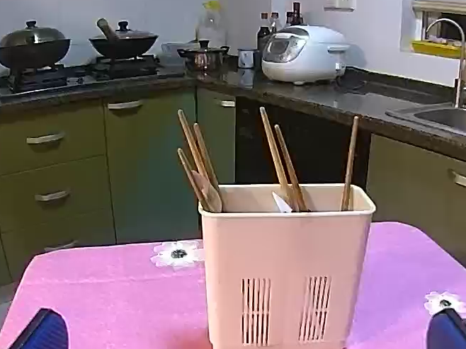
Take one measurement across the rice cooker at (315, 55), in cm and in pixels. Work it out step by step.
True size ≈ 30.5 cm
Edges: (263, 50), (345, 59)
Apparent size = √((345 - 263)² + (59 - 50)²) = 82 px
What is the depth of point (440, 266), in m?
0.55
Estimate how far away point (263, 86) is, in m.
1.52
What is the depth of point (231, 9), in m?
2.18
